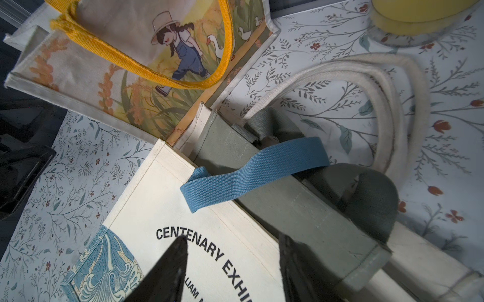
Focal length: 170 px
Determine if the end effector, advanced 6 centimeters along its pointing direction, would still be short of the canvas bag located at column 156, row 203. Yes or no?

Yes.

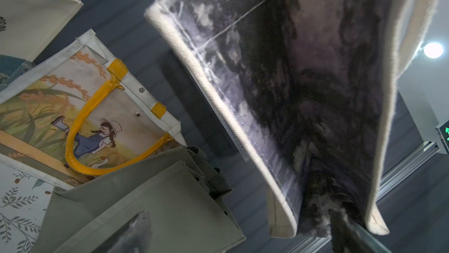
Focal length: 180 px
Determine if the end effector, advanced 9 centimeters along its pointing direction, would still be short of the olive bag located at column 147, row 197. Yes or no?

Yes.

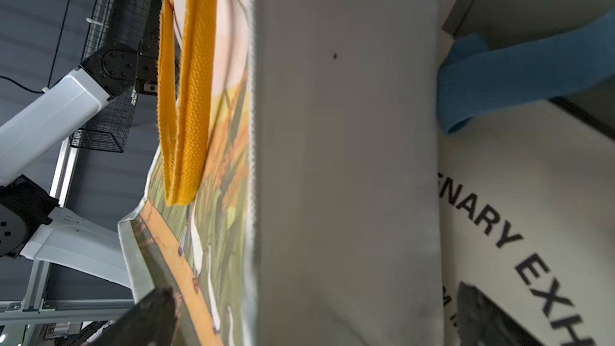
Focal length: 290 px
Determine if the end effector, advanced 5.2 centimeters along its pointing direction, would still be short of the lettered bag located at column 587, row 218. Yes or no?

No.

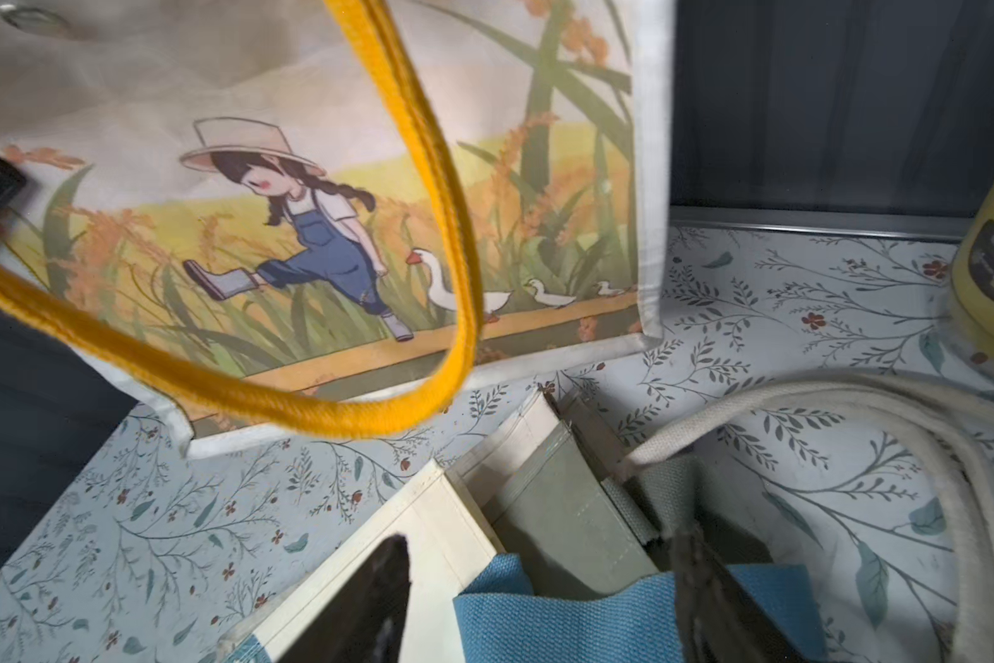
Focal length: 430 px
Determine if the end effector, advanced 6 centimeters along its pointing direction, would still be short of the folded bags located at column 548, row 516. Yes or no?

Yes.

